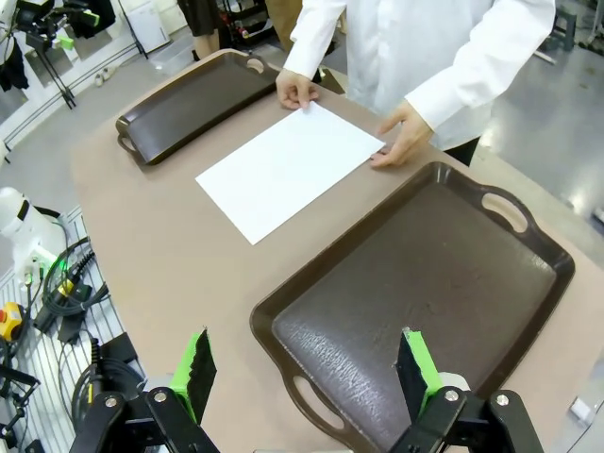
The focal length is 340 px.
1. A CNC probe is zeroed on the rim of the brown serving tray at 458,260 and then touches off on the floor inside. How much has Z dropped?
2.1 centimetres
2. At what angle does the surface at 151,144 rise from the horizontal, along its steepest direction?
1°
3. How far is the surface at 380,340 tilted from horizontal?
0°
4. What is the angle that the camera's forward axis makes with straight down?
36°
